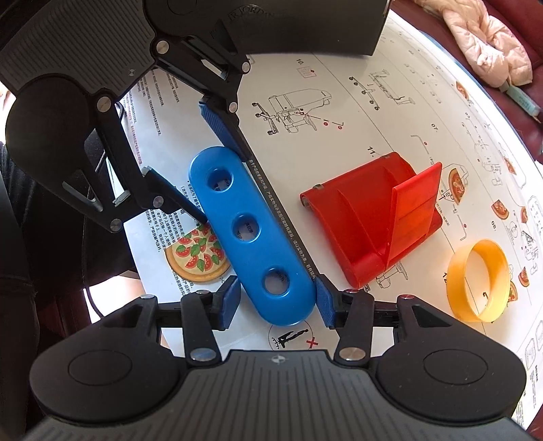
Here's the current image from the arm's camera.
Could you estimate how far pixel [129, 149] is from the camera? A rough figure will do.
0.10 m
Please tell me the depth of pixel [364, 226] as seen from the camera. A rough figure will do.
0.18 m
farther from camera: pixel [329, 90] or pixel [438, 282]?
pixel [329, 90]
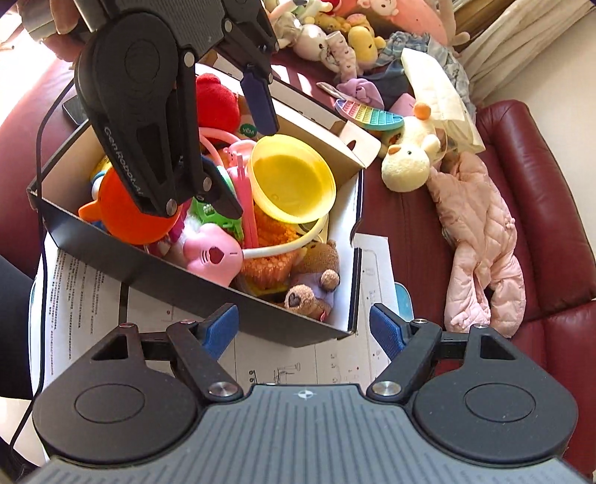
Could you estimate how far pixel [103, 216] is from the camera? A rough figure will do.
0.16 m
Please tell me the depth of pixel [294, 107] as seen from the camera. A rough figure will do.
0.51 m
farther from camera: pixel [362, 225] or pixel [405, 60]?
pixel [405, 60]
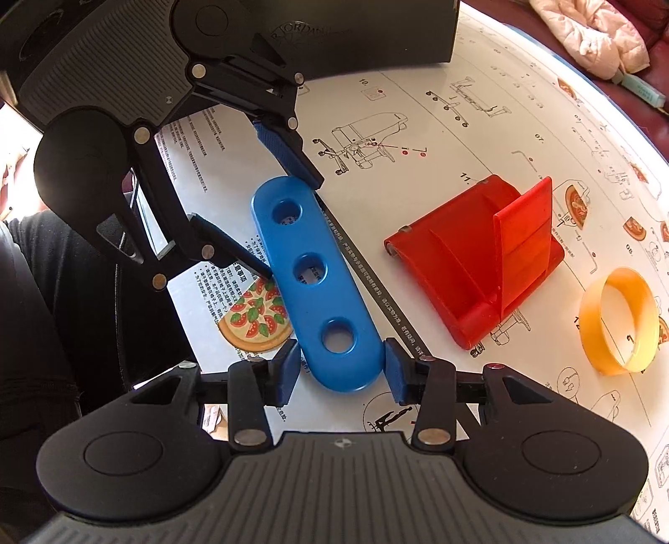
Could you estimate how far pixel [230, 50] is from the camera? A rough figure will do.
0.12 m
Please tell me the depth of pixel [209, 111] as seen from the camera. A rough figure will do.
0.24 m
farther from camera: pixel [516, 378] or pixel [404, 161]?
pixel [404, 161]
